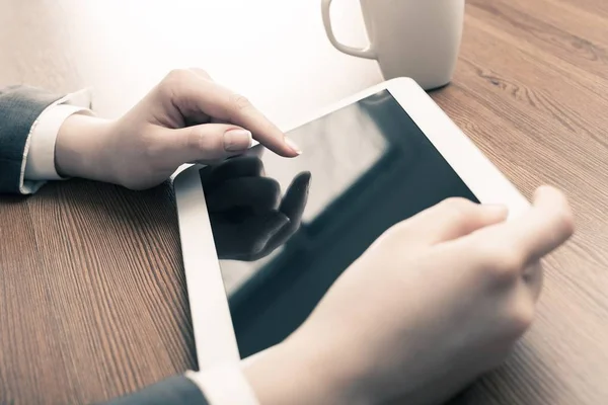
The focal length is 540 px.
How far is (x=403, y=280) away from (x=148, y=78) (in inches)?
19.2

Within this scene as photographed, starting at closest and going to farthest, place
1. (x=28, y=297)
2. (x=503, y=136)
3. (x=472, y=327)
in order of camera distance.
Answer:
(x=472, y=327) → (x=28, y=297) → (x=503, y=136)

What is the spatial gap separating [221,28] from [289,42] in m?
0.12

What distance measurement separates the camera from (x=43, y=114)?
53cm

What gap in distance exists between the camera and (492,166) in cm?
37

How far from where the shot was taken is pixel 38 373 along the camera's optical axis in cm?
35

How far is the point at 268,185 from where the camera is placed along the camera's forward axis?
441 millimetres

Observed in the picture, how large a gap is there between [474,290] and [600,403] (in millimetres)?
95

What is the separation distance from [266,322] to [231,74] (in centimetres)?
38

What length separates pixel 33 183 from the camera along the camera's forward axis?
514 millimetres

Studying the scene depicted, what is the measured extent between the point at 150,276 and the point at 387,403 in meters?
0.21

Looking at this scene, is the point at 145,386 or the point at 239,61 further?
the point at 239,61

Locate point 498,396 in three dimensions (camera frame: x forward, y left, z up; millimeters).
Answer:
(294, -106, -106)

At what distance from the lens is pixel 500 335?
0.89ft

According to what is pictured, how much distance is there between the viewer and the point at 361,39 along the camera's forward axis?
658 mm

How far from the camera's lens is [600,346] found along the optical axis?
307mm

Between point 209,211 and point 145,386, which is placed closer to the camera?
point 145,386

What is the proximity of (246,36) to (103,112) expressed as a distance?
8.6 inches

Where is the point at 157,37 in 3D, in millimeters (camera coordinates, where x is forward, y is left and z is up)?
(746, 203, 228)

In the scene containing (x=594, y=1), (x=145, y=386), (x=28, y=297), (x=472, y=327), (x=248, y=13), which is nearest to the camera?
(x=472, y=327)

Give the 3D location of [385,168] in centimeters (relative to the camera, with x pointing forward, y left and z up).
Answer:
(41, -6, 3)

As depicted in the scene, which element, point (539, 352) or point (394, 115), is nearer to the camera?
point (539, 352)

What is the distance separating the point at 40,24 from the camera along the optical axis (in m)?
0.83
